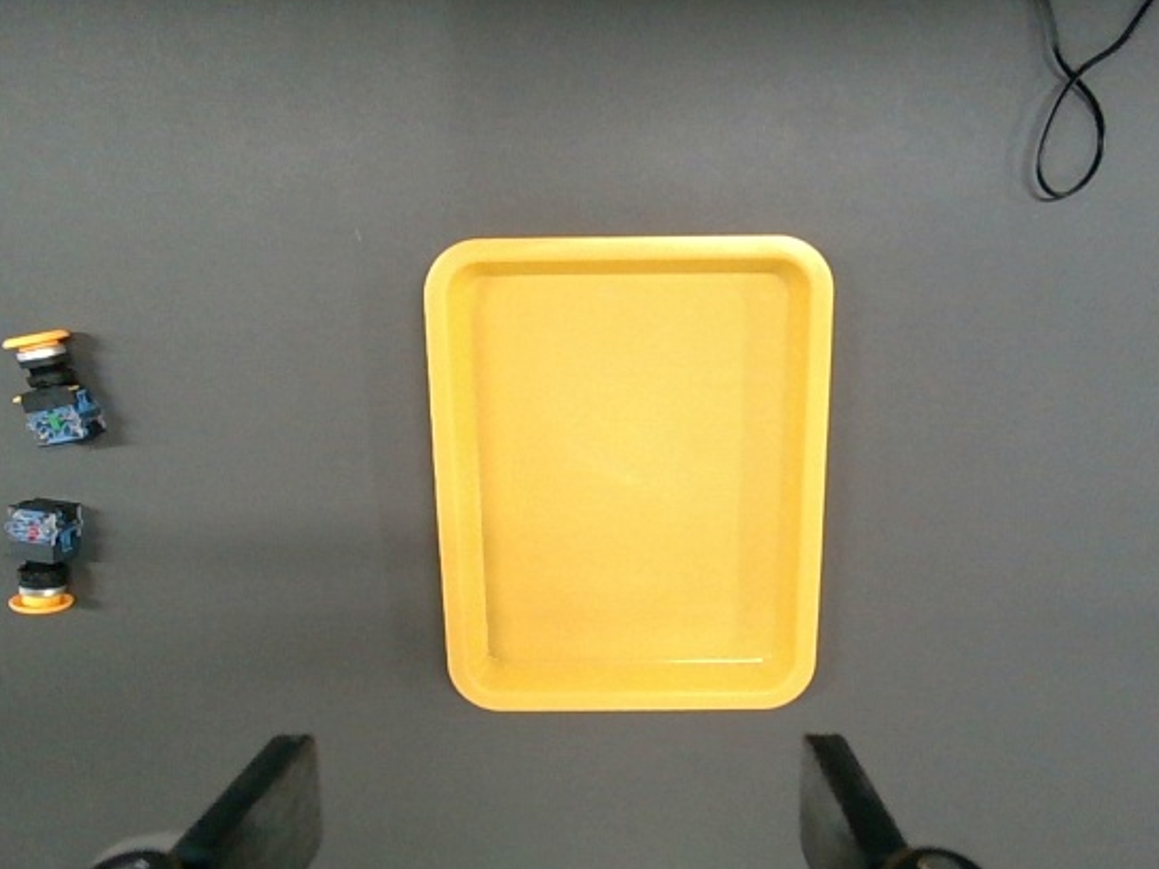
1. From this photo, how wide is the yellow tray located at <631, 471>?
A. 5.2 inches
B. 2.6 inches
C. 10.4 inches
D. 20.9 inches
C
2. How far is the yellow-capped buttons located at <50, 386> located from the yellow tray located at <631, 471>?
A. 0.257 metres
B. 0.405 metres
B
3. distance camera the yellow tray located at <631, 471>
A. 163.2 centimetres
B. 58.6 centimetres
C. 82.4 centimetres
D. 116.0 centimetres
B
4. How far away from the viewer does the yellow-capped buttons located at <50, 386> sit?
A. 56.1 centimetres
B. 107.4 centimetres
A
